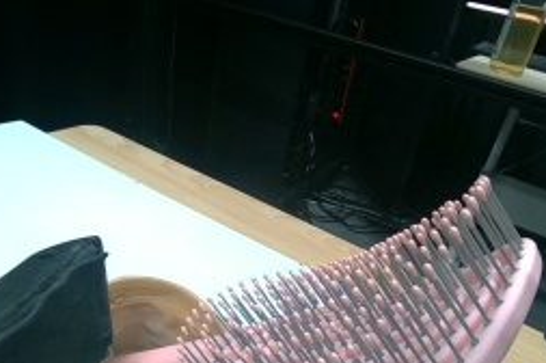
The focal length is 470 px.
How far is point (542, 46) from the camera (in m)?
1.31
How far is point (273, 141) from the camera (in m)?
1.56
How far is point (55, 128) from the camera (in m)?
1.32
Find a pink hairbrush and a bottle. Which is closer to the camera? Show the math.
Pink hairbrush: pixel (370, 361), depth ≈ 10.4 cm
Bottle: pixel (531, 1), depth ≈ 101.4 cm
Comparison: 10.4 < 101.4
Answer: pink hairbrush
